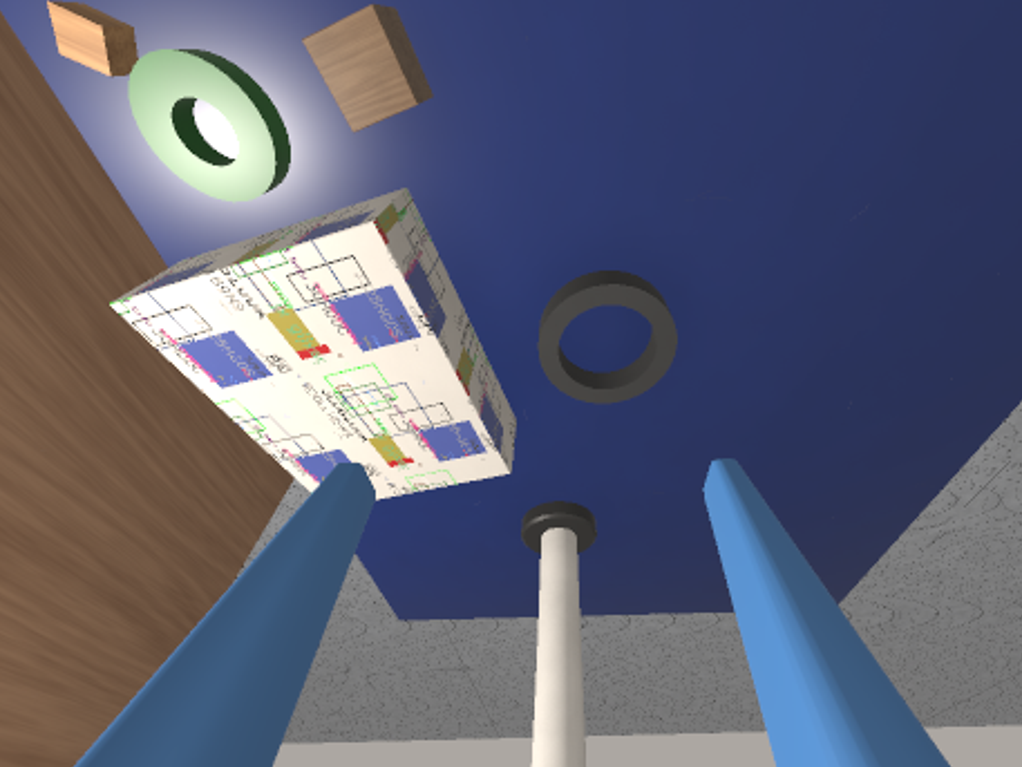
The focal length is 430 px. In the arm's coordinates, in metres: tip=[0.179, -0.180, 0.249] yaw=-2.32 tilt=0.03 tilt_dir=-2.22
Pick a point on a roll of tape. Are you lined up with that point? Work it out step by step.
Roll of tape: pixel (598, 294)
Going straight down, the gripper lands at: (548, 207)
Offset right in the picture ≈ 0.032 m
Offset up in the picture ≈ -0.049 m
Picture right, in the arm's axes = (cos(yaw), sin(yaw)) = (cos(-2.32), sin(-2.32)) = (-0.681, -0.732)
Picture up, in the arm's axes = (-sin(yaw), cos(yaw)) = (0.732, -0.681)
Move = offset right × picture right + offset up × picture up = 0.032 × (-0.681, -0.732) + (-0.049) × (0.732, -0.681) = (-0.058, 0.010) m
Goal = tip + move = (0.179, -0.180) + (-0.058, 0.010) = (0.121, -0.170) m
Length of the move = √((-0.058)² + 0.010²) = 0.059 m
Lined up (within 0.02 m)? 0.059 ≥ 0.02, so no
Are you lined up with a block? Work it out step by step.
Block: pixel (370, 65)
Going straight down, the gripper lands at: (548, 207)
Offset right in the picture ≈ -0.081 m
Offset up in the picture ≈ 0.075 m
Picture right, in the arm's axes = (cos(yaw), sin(yaw)) = (cos(-2.32), sin(-2.32)) = (-0.681, -0.732)
Picture up, in the arm's axes = (-sin(yaw), cos(yaw)) = (0.732, -0.681)
Move = offset right × picture right + offset up × picture up = -0.081 × (-0.681, -0.732) + 0.075 × (0.732, -0.681) = (0.110, 0.008) m
Goal = tip + move = (0.179, -0.180) + (0.110, 0.008) = (0.289, -0.172) m
Length of the move = √(0.110² + 0.008²) = 0.110 m
Lined up (within 0.02 m)? 0.110 ≥ 0.02, so no
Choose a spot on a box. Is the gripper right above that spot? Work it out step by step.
Box: pixel (336, 349)
Going straight down, the gripper lands at: (548, 207)
Offset right in the picture ≈ -0.139 m
Offset up in the picture ≈ -0.062 m
Picture right, in the arm's axes = (cos(yaw), sin(yaw)) = (cos(-2.32), sin(-2.32)) = (-0.681, -0.732)
Picture up, in the arm's axes = (-sin(yaw), cos(yaw)) = (0.732, -0.681)
Move = offset right × picture right + offset up × picture up = -0.139 × (-0.681, -0.732) + (-0.062) × (0.732, -0.681) = (0.049, 0.144) m
Goal = tip + move = (0.179, -0.180) + (0.049, 0.144) = (0.228, -0.036) m
Length of the move = √(0.049² + 0.144²) = 0.152 m
Lined up (within 0.02 m)? 0.152 ≥ 0.02, so no
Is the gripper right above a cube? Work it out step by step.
Cube: pixel (92, 39)
Going straight down, the gripper lands at: (548, 207)
Offset right in the picture ≈ -0.218 m
Offset up in the picture ≈ 0.089 m
Picture right, in the arm's axes = (cos(yaw), sin(yaw)) = (cos(-2.32), sin(-2.32)) = (-0.681, -0.732)
Picture up, in the arm's axes = (-sin(yaw), cos(yaw)) = (0.732, -0.681)
Move = offset right × picture right + offset up × picture up = -0.218 × (-0.681, -0.732) + 0.089 × (0.732, -0.681) = (0.214, 0.099) m
Goal = tip + move = (0.179, -0.180) + (0.214, 0.099) = (0.393, -0.081) m
Length of the move = √(0.214² + 0.099²) = 0.236 m
Lined up (within 0.02 m)? 0.236 ≥ 0.02, so no
